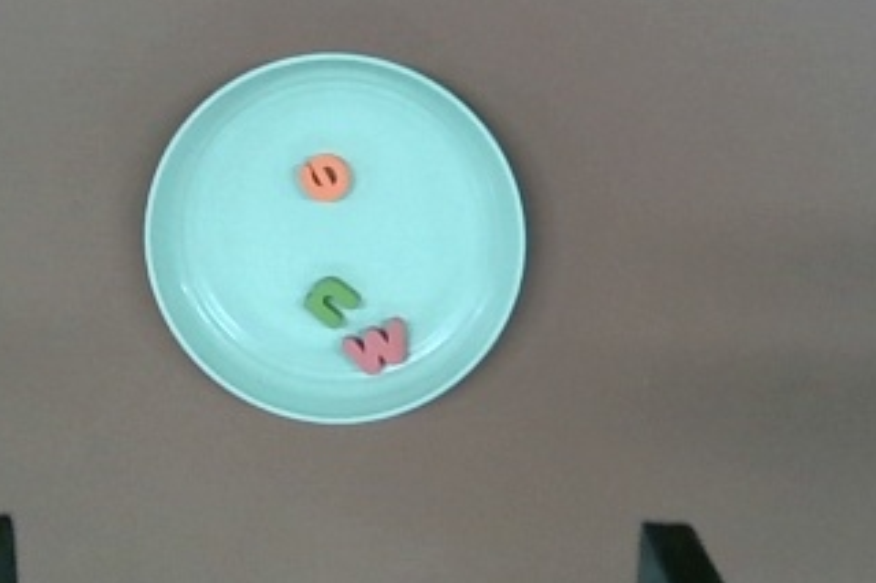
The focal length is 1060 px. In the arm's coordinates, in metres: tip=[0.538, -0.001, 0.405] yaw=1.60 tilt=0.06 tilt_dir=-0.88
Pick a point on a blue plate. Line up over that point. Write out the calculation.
Blue plate: pixel (428, 236)
Where the gripper would land: (413, 158)
Error right in the image ≈ 0.008 m
Error up in the image ≈ -0.042 m
Image right, in the arm's axes = (cos(yaw), sin(yaw)) = (cos(1.60), sin(1.60)) = (-0.029, 1.000)
Image up, in the arm's axes = (-sin(yaw), cos(yaw)) = (-1.000, -0.029)
Move = error right × image right + error up × image up = 0.008 × (-0.029, 1.000) + (-0.042) × (-1.000, -0.029) = (0.042, 0.009) m
New position = tip + move = (0.538, -0.001) + (0.042, 0.009) = (0.580, 0.008) m
Distance to move = √(0.042² + 0.009²) = 0.043 m
Lined up already (within 0.02 m)? 0.043 ≥ 0.02, so no
